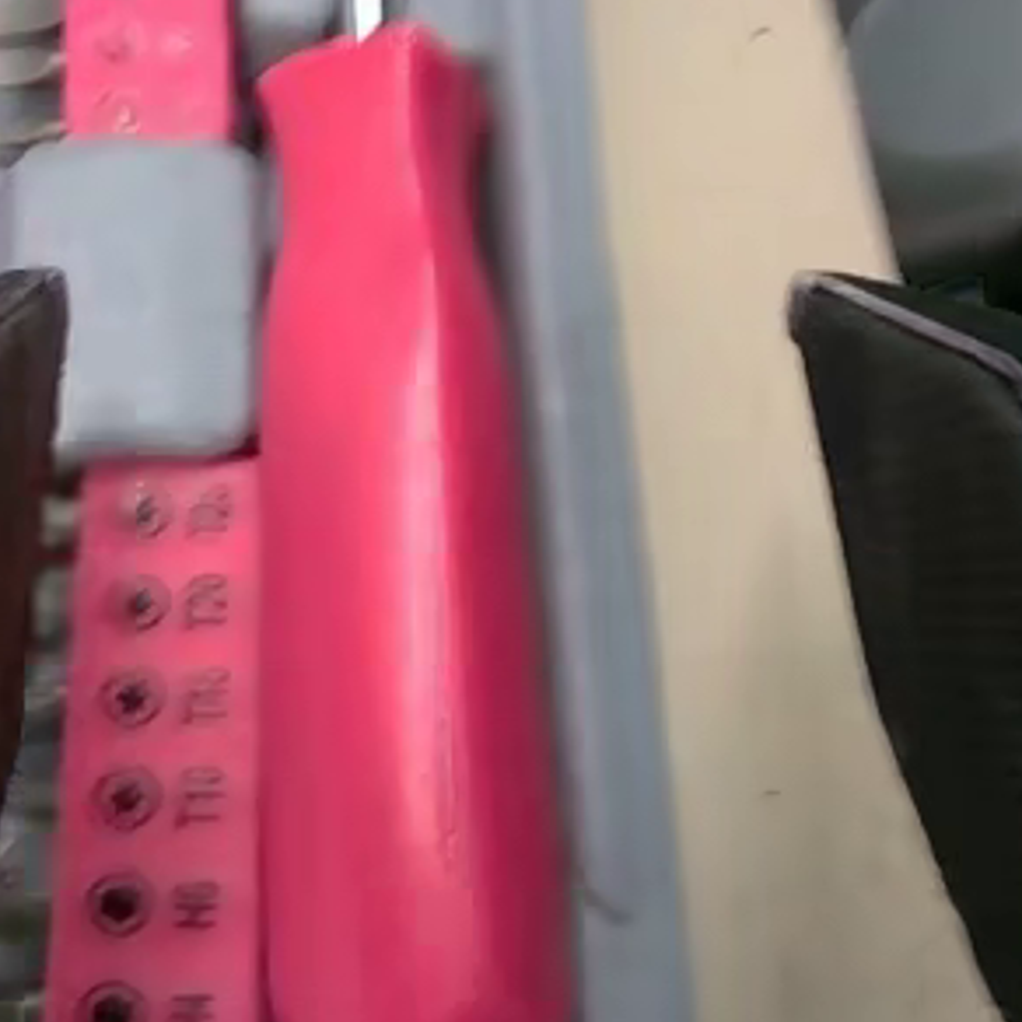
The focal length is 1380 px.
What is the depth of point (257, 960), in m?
0.099
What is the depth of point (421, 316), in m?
0.111
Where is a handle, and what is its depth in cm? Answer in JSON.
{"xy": [418, 925], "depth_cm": 9.5}
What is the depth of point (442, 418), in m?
0.108
